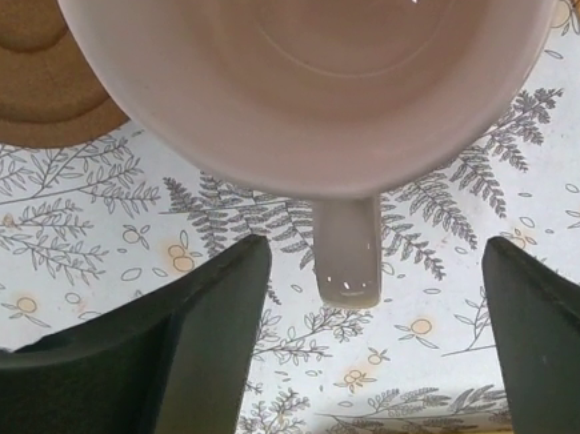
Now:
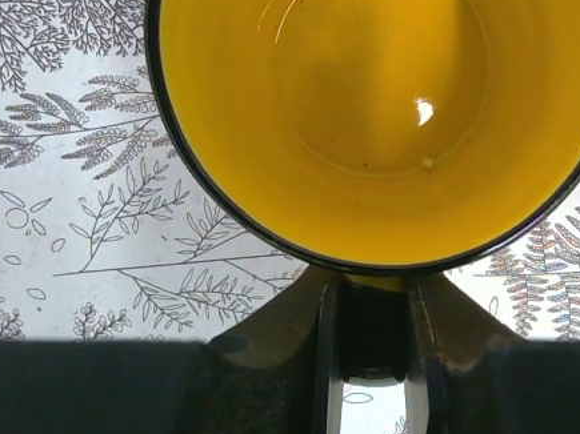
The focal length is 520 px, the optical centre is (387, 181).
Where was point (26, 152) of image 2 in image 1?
out of view
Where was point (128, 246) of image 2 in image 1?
out of view
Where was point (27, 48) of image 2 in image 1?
out of view
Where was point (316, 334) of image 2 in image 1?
on the gripper
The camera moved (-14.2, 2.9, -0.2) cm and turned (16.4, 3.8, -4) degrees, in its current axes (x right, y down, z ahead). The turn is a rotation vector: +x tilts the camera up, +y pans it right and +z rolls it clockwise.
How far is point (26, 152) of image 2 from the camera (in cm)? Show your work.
Same point in image 1: out of view, so can't triangulate
Depth ≈ 18.8 cm
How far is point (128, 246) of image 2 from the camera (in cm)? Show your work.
Same point in image 1: out of view, so can't triangulate
Depth ≈ 19.1 cm
